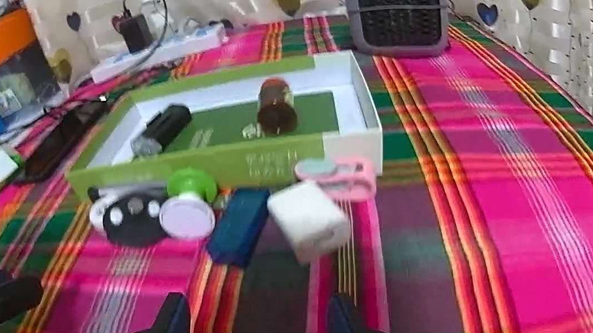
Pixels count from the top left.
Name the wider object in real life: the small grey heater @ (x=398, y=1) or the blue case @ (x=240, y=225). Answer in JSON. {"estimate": "small grey heater"}
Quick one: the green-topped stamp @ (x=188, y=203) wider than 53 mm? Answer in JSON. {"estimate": false}
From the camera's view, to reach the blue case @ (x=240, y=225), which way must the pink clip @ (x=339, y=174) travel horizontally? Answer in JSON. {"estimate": "left"}
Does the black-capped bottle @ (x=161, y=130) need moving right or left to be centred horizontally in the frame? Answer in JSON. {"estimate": "right"}
